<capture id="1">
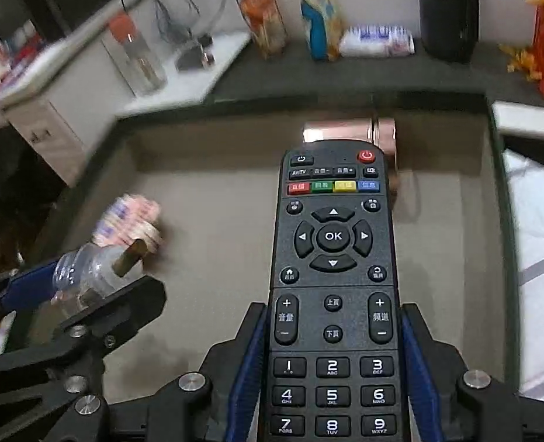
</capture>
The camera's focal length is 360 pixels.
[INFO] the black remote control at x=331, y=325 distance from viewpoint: 105 millimeters.
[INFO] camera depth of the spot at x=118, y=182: 283 millimeters.
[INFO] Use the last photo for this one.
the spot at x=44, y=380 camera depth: 94 millimeters.
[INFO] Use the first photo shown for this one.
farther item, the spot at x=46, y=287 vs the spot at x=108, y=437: The spot at x=46, y=287.
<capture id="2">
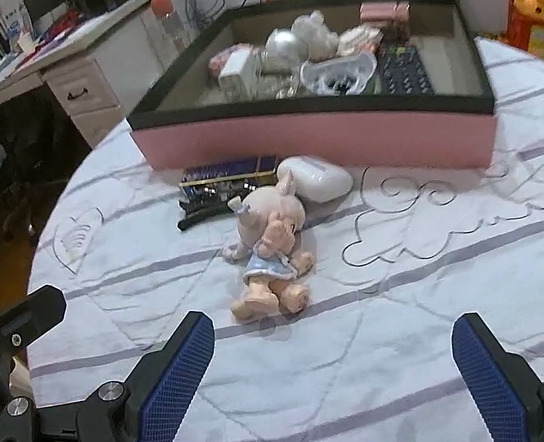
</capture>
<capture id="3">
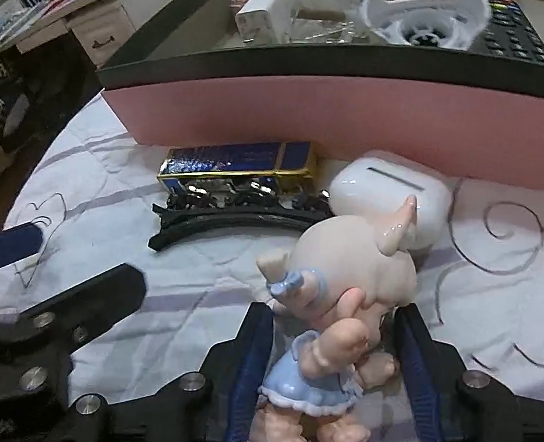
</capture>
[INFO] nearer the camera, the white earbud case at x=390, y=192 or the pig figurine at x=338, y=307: The pig figurine.
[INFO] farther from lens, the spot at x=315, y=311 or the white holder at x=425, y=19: The white holder at x=425, y=19.
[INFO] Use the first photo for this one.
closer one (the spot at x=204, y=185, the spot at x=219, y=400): The spot at x=219, y=400.
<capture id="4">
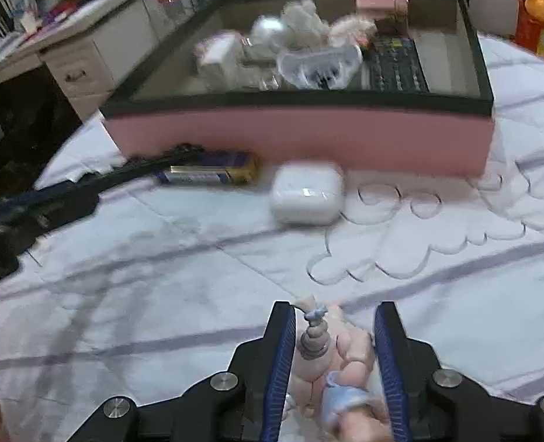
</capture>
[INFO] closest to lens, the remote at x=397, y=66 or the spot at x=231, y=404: The spot at x=231, y=404.
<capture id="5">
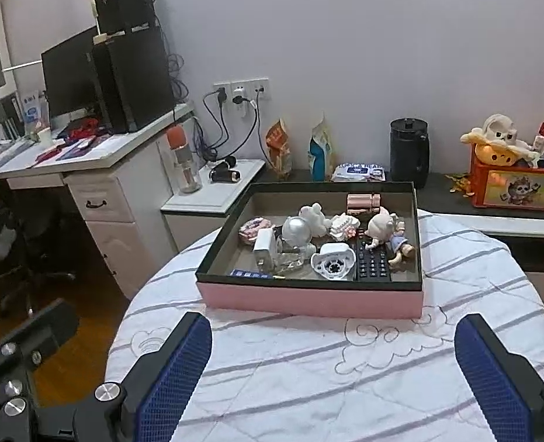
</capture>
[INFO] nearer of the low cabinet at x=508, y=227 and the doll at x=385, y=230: The doll.
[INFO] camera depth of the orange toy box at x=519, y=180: 939 millimeters.
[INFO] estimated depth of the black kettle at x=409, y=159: 1148 millimeters.
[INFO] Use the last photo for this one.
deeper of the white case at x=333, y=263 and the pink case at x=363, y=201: The pink case.
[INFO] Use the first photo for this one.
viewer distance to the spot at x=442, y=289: 169 millimeters.
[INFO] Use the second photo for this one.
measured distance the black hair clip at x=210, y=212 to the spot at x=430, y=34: 312 millimeters.
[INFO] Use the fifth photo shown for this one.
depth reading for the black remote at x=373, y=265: 456 millimeters.
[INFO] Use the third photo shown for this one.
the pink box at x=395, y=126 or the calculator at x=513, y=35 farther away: The calculator.
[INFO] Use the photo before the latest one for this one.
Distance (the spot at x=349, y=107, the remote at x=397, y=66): 105 millimeters.
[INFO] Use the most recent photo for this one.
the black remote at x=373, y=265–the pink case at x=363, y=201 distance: 126 millimeters.
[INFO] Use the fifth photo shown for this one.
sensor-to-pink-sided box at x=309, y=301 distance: 421 millimeters.
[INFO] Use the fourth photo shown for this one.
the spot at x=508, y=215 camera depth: 173 millimeters.
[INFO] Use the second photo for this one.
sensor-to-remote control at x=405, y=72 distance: 279 millimeters.
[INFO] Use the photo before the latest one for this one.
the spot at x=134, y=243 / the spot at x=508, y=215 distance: 237 millimeters.
